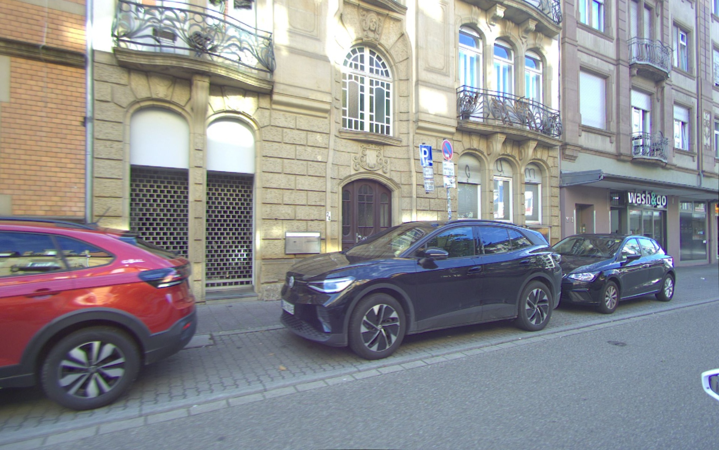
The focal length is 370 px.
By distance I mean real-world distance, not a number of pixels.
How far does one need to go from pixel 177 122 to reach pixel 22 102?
2194 mm

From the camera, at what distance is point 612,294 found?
6.94 metres

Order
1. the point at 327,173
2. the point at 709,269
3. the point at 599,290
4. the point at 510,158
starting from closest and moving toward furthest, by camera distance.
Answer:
1. the point at 599,290
2. the point at 327,173
3. the point at 510,158
4. the point at 709,269

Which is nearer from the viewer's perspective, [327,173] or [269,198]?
[269,198]

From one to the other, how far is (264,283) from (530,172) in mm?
9378

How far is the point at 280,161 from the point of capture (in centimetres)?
775

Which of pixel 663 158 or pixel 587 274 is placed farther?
pixel 663 158

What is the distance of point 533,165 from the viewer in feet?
40.4

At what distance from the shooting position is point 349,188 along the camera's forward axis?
8931 mm

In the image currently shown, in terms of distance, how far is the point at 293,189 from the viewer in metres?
7.90

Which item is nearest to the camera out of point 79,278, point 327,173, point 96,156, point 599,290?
point 79,278

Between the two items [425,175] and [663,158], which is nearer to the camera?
[425,175]

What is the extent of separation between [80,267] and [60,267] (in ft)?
0.42

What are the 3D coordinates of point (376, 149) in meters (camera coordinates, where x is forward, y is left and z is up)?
(9.08, -0.36, 1.85)

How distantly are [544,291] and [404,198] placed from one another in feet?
14.4

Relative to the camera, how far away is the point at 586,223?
43.6 ft

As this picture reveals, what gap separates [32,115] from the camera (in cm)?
582

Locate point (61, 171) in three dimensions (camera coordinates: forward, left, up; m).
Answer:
(6.02, 4.90, 0.88)

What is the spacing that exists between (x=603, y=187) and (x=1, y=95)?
16469mm

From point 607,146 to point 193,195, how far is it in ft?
47.9

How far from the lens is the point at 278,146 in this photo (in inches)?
303

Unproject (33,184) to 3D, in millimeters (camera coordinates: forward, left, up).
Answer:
(5827, 5187, 652)

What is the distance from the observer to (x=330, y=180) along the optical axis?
329 inches
